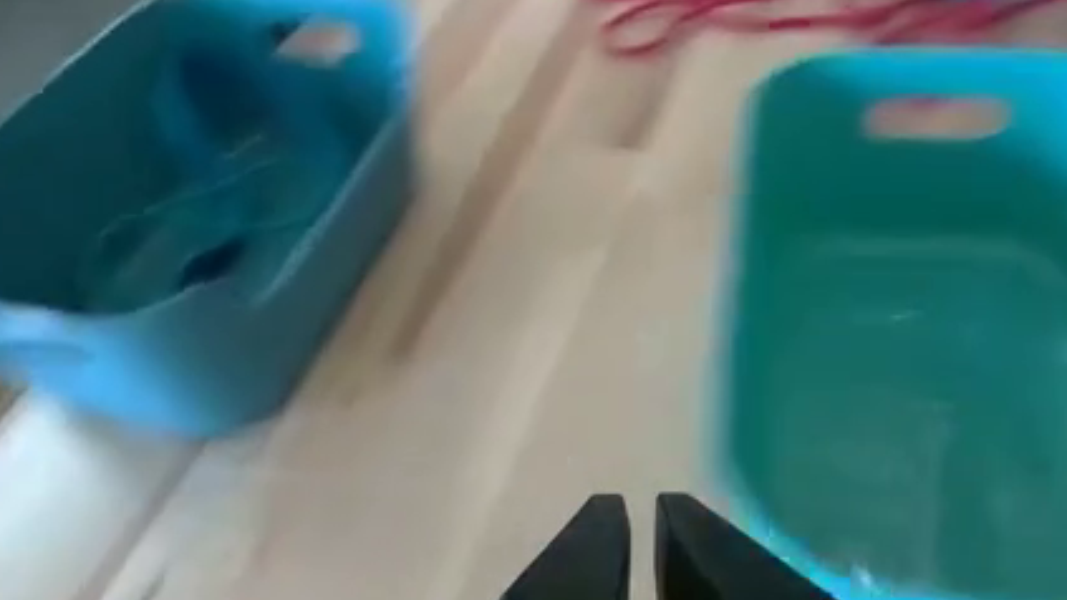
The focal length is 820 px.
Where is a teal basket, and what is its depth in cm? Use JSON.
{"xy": [985, 439], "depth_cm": 20.5}
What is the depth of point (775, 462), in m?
0.21
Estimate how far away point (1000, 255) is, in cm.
23.8
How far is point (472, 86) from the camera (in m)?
0.33
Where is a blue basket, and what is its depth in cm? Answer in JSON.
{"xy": [132, 250], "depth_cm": 27.2}
